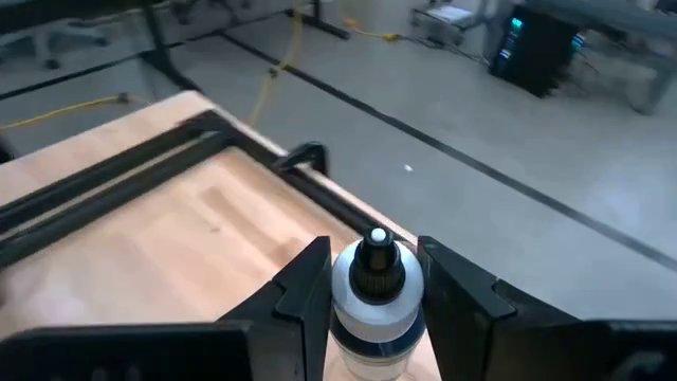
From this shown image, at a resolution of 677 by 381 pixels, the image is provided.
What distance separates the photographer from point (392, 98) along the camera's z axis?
2.329 meters

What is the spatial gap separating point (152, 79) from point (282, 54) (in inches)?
37.73

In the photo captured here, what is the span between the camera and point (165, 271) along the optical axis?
0.370 m

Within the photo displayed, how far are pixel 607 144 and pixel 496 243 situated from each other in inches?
48.47

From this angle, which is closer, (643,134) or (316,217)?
(316,217)

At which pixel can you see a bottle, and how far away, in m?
(377, 307), 0.095 m

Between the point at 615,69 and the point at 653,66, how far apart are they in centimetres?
20.9

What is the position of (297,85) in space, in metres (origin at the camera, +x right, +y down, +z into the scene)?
(-0.326, -0.736, 2.368)

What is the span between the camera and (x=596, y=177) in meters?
1.890

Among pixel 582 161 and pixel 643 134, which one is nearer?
pixel 582 161

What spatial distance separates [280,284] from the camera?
0.073 metres

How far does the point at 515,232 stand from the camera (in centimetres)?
159.3

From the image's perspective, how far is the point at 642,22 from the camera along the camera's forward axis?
217.9 centimetres

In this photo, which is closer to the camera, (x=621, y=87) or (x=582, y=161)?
(x=582, y=161)

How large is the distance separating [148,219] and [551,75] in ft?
8.884

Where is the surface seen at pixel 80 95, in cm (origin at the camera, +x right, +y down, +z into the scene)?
(-158.8, -57.7, 203.8)

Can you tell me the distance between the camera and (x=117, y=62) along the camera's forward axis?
232.4cm

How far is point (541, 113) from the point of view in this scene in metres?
2.312
